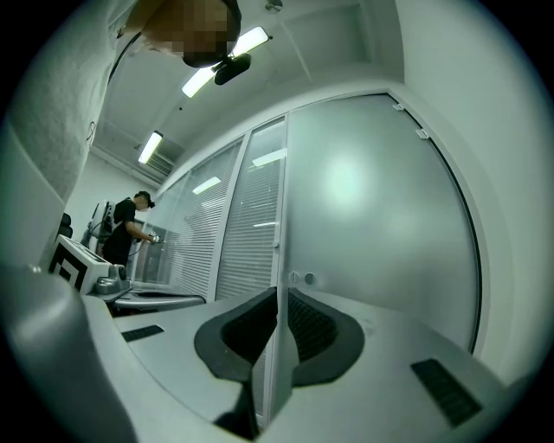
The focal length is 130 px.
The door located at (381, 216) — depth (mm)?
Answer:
426 millimeters
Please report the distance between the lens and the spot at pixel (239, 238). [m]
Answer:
0.727 meters
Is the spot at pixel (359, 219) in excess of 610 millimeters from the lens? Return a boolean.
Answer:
False
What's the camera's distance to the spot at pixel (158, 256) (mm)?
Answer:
1327 millimeters
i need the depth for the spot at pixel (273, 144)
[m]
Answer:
0.884 meters
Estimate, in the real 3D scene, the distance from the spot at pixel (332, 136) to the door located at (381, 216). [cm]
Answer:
54.8 centimeters
